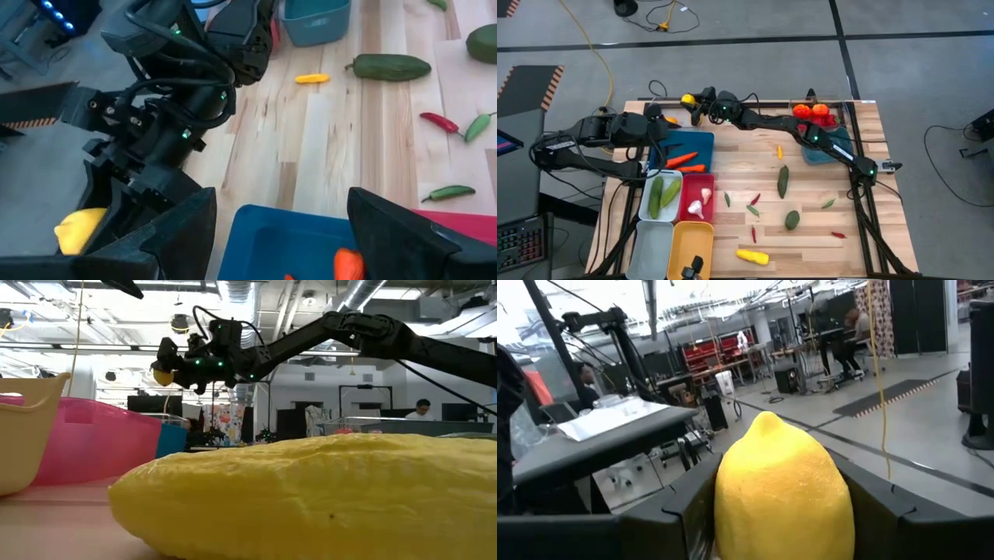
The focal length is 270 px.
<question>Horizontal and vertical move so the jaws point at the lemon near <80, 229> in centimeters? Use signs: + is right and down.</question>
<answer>[-16, 8]</answer>
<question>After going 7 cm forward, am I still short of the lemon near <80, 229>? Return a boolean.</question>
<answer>true</answer>
